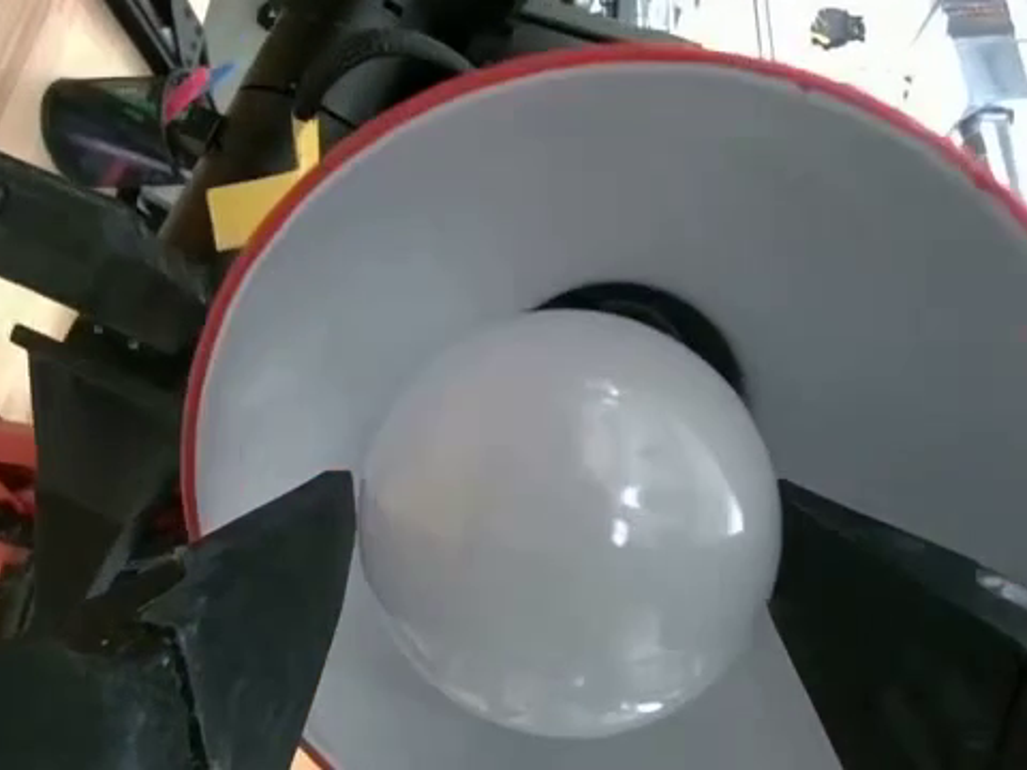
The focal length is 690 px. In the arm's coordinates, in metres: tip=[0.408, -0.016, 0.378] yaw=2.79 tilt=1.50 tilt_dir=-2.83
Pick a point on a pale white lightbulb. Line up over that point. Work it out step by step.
Pale white lightbulb: at (557, 514)
Going straight down, the gripper lands at: (553, 506)
Error right in the image ≈ -0.027 m
Error up in the image ≈ -0.005 m
Image right, in the arm's axes = (cos(yaw), sin(yaw)) = (cos(2.79), sin(2.79)) = (-0.939, 0.344)
Image up, in the arm's axes = (-sin(yaw), cos(yaw)) = (-0.344, -0.939)
Move = error right · image right + error up · image up = -0.027 · (-0.939, 0.344) + (-0.005) · (-0.344, -0.939) = (0.027, -0.005) m
Goal = tip + move = (0.408, -0.016) + (0.027, -0.005) = (0.435, -0.021) m
Length of the move = √(0.027² + (-0.005)²) = 0.027 m
Lined up before moving (within 0.02 m)? 0.027 ≥ 0.02, so no
